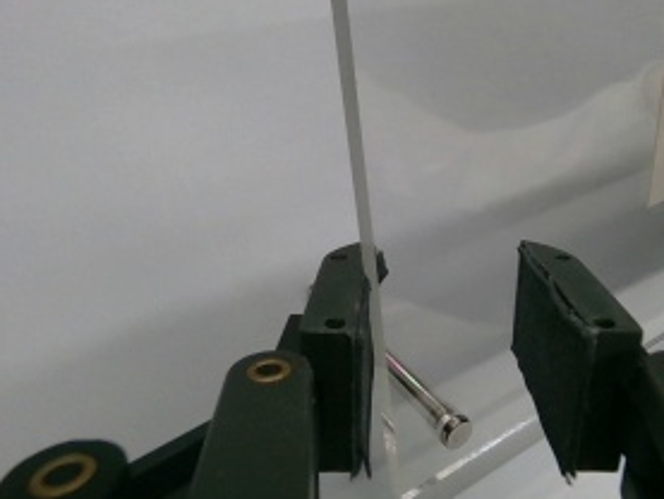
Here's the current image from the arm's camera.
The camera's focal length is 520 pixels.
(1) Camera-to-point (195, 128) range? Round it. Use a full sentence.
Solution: The range from the camera to point (195, 128) is 21cm.
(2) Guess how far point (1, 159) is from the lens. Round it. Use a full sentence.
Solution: Point (1, 159) appears at a camera distance of 19cm.
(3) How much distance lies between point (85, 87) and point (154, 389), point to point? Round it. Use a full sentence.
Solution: Measured point to point, point (85, 87) and point (154, 389) are 13cm apart.
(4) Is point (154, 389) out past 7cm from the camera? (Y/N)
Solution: Y
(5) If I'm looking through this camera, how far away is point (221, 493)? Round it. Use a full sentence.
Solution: From the viewpoint of this photo, point (221, 493) is 5cm away.
